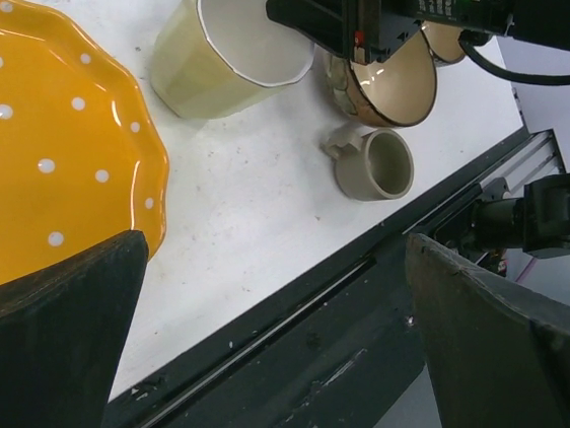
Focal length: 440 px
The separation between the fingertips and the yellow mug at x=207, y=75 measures 0.156 metres.
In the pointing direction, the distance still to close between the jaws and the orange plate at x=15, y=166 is 0.073 metres.
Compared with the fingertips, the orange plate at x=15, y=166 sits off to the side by 0.141 metres to the left.
